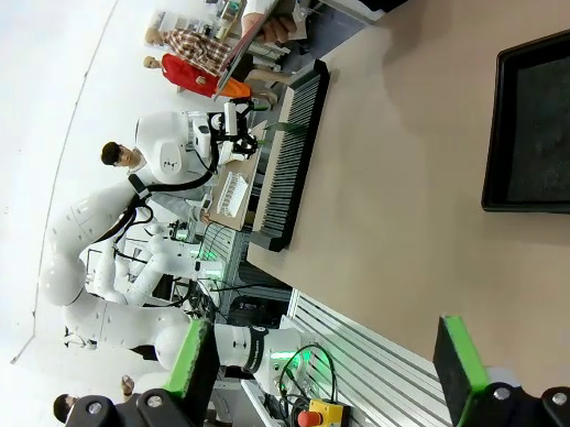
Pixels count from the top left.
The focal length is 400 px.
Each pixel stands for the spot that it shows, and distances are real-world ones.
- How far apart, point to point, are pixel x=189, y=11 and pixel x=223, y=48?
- 177.6 centimeters
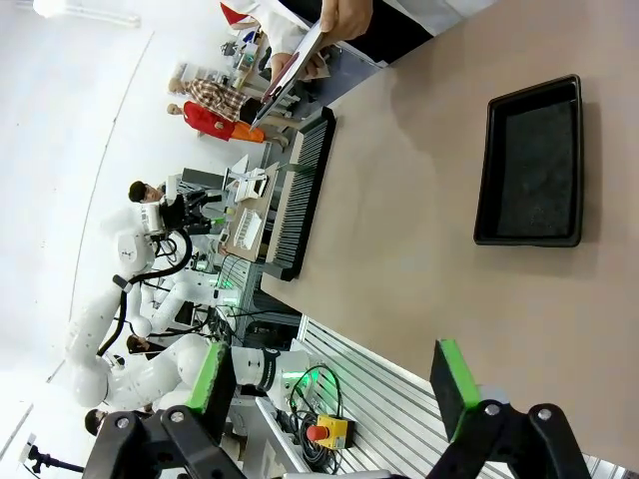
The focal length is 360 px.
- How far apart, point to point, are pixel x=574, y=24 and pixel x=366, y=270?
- 52.2 centimeters
